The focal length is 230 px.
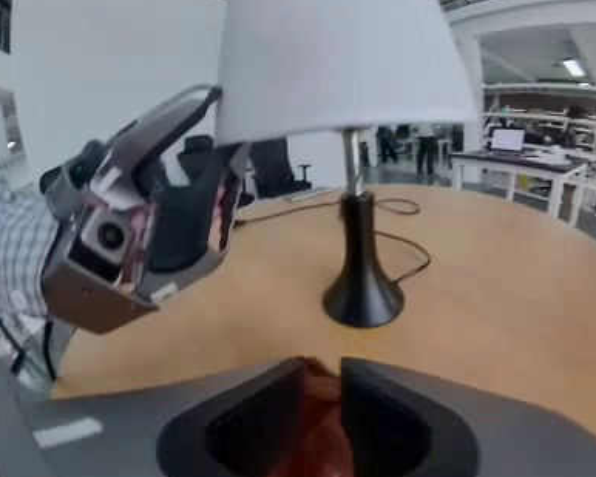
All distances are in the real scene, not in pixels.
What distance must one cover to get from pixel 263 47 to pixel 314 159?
9.408 ft

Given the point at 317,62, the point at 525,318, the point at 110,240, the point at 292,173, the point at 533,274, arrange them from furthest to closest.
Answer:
the point at 292,173
the point at 533,274
the point at 525,318
the point at 110,240
the point at 317,62

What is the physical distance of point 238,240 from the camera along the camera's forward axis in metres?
0.503

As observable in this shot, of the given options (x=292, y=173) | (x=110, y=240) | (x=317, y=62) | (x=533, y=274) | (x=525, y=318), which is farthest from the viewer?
(x=292, y=173)

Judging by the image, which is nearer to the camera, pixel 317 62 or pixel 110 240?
pixel 317 62

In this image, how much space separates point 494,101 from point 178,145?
168.05 inches

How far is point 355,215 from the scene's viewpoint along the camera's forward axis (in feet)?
0.693

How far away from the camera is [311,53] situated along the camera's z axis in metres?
0.096

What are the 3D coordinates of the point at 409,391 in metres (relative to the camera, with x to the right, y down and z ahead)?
(0.038, 0.054, 0.066)

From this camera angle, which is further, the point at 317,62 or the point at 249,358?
the point at 249,358

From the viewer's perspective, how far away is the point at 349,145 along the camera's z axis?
0.195m

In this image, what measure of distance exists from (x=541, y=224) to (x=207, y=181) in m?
0.578

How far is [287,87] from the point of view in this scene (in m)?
0.103

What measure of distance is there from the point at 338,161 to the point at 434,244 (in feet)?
9.395

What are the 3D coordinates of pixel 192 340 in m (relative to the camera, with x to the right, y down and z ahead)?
(-0.123, 0.115, 0.245)

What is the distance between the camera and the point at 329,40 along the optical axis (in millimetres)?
92

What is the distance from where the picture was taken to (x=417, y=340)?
189mm

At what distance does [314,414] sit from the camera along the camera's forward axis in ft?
0.393

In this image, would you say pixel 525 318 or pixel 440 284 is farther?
pixel 440 284

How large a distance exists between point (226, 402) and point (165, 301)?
31.5 centimetres

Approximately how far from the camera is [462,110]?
10.1cm

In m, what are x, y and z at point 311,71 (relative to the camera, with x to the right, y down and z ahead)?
(0.005, -0.080, 0.098)

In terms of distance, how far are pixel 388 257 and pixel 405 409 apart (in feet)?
0.966
